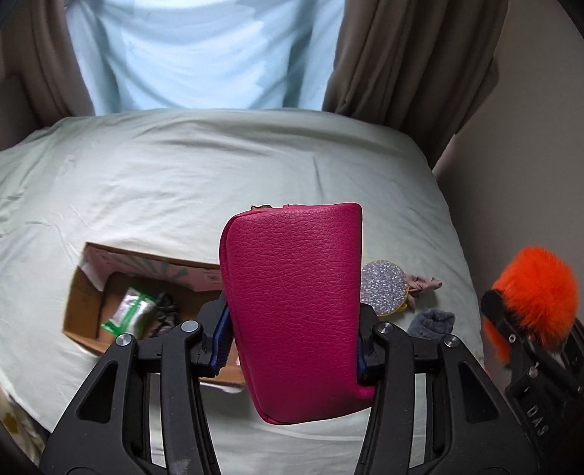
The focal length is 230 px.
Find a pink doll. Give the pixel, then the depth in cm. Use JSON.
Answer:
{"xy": [424, 286], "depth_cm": 40.5}

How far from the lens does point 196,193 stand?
1.664 ft

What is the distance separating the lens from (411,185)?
2.102 ft

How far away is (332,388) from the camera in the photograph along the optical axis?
76 mm

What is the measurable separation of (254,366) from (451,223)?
705mm

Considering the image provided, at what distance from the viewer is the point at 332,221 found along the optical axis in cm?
8.7

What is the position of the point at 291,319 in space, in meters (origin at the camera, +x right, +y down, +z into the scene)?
(0.000, 0.031, 0.083)

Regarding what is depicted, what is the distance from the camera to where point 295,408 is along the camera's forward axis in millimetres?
78

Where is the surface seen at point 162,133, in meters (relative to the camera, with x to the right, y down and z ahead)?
(-0.410, -0.324, 0.596)

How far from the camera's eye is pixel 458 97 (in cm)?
54.4

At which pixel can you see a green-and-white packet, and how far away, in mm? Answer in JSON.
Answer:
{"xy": [128, 307], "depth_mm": 311}

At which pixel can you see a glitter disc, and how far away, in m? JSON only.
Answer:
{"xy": [383, 292], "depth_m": 0.401}

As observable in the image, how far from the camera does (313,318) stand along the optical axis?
0.269 ft

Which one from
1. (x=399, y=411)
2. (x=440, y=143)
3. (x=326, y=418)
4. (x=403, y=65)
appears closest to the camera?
(x=399, y=411)

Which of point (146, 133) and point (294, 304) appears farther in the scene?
point (146, 133)

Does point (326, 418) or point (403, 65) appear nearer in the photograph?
point (326, 418)

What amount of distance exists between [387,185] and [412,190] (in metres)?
0.092

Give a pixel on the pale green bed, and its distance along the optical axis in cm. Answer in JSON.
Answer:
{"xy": [213, 175], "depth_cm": 54.7}

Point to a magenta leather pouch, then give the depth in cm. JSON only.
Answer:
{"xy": [296, 307], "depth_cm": 8.3}

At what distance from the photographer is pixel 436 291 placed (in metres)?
0.454

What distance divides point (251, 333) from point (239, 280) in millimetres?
22

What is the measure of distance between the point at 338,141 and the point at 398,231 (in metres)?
0.327

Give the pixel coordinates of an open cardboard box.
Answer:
(85, 295)
